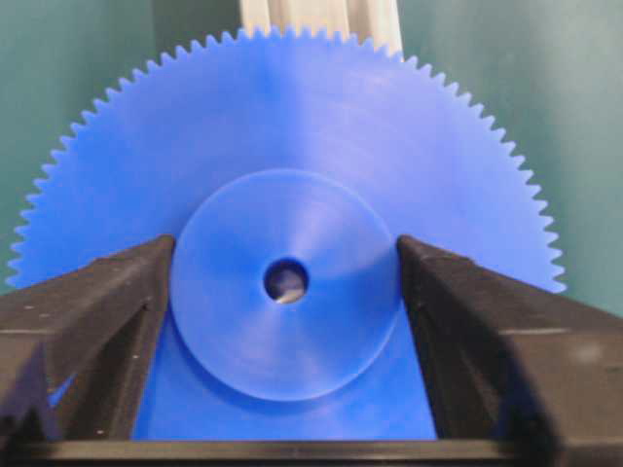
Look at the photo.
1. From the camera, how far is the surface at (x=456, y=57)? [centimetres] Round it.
approx. 21 cm
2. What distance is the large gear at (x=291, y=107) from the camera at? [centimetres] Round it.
approx. 16 cm
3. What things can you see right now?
I can see a blue gear with a raised round hub, two dark gripper fingers, and a pale upright piece behind the gear on a greenish surface.
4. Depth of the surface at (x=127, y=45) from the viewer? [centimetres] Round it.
approx. 20 cm
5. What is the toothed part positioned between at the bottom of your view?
It is between the two dark fingers of the gripper.
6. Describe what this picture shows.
A close-up shows a blue gear with fine teeth and a holed round hub between two dark gripper fingers, against a dull green background.
